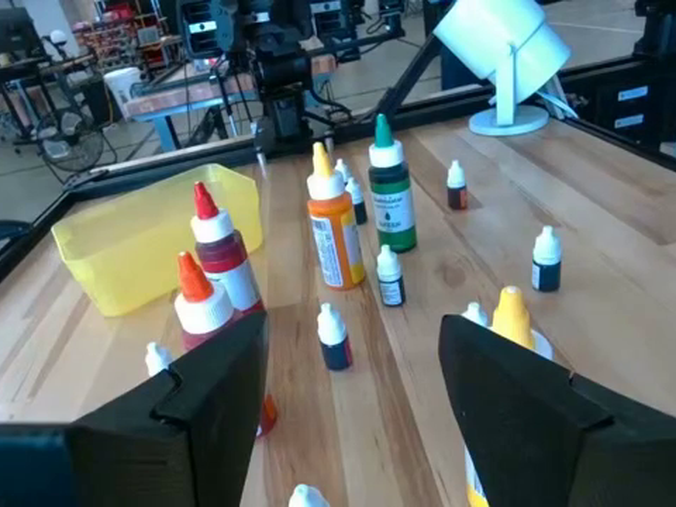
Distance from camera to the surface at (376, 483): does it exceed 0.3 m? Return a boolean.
false

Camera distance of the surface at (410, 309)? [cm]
34.9 cm

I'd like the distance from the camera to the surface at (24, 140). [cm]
401.0 cm

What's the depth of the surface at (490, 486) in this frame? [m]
0.084 m

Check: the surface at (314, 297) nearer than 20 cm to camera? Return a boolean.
false

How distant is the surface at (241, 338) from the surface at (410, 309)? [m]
0.274 m

